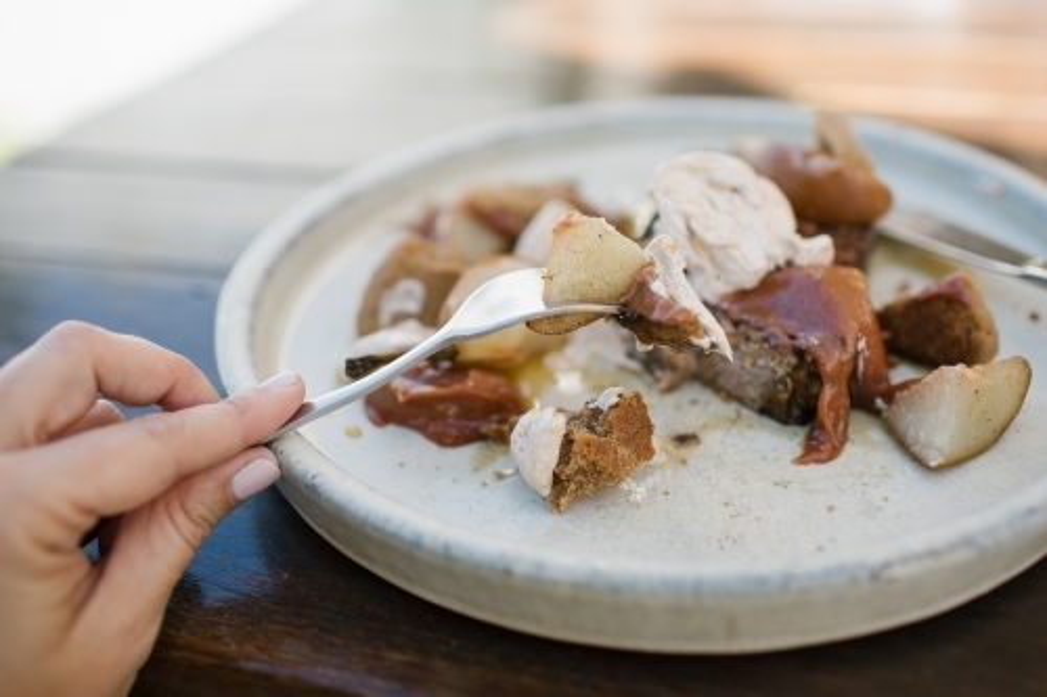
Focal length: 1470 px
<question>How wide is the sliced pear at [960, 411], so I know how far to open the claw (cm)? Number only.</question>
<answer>2.4</answer>
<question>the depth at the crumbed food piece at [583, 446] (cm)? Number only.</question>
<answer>37.1</answer>
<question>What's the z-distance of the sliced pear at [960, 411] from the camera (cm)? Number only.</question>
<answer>38.0</answer>
